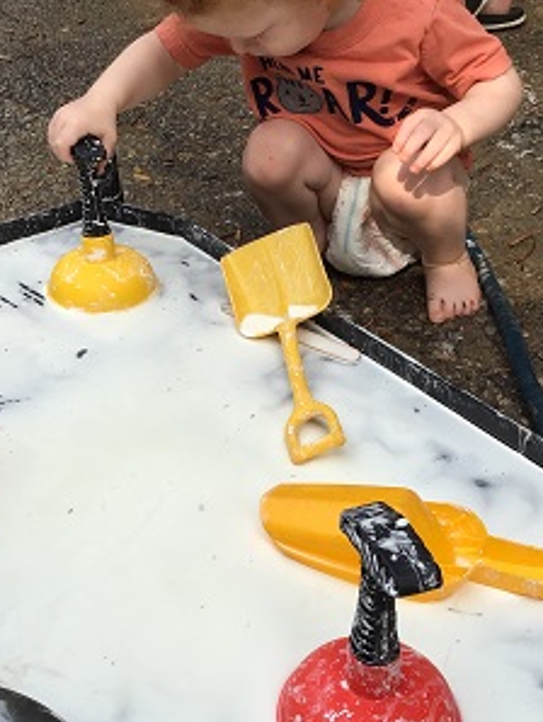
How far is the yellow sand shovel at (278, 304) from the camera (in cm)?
122.4
